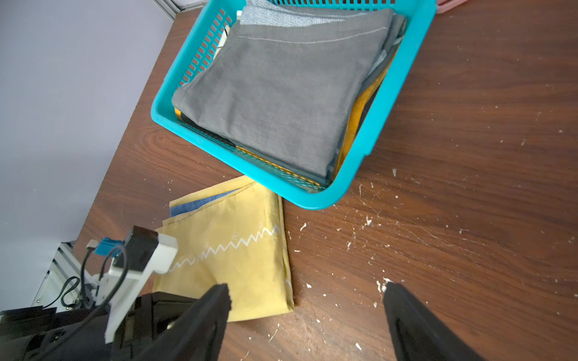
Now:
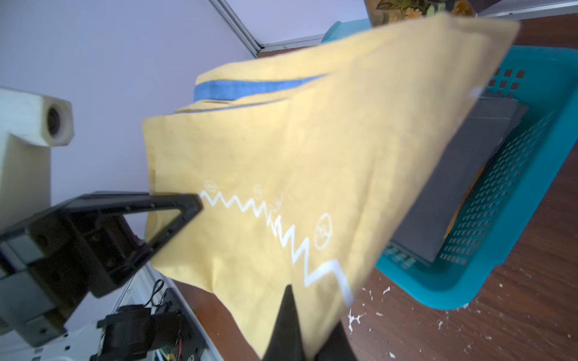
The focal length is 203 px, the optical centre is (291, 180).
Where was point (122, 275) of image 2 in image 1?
moved
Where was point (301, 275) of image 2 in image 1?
moved
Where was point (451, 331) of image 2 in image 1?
[358, 248]
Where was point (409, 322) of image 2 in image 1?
[323, 251]
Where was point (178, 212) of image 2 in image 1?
moved
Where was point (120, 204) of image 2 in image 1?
moved
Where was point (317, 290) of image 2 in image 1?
moved
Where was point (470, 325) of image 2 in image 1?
[372, 239]
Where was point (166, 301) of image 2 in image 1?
[81, 298]
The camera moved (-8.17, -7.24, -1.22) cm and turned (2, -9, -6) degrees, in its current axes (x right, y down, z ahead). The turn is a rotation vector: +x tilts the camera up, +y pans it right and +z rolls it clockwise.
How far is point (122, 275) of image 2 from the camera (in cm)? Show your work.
Same point in image 1: it moved, so can't triangulate
Depth ≈ 15.7 cm
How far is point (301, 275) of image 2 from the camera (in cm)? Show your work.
Same point in image 1: it moved, so can't triangulate
Depth ≈ 8.3 cm
